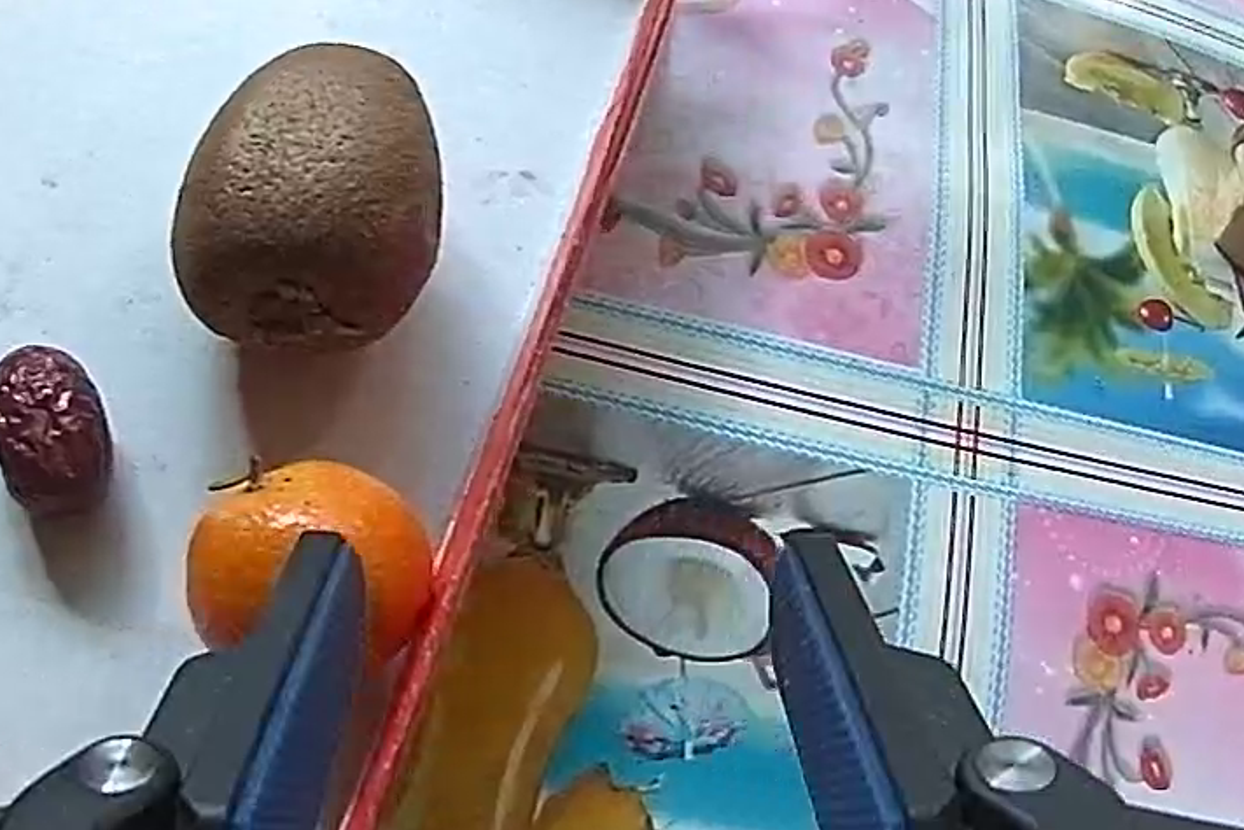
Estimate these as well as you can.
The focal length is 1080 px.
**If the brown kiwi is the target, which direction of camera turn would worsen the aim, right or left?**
Right

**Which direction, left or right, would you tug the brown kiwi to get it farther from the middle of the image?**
Left

